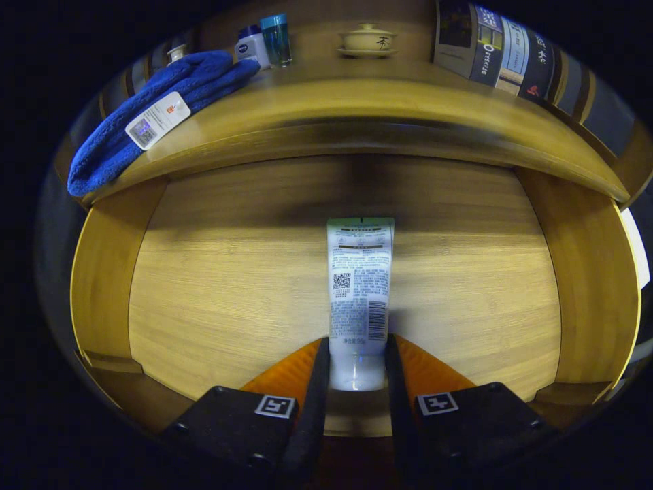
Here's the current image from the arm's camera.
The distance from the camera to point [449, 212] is 18.2 centimetres.
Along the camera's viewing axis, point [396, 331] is 14.7 centimetres out.
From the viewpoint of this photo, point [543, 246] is 15.6 centimetres away.
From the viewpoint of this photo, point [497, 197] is 18.5 centimetres away.
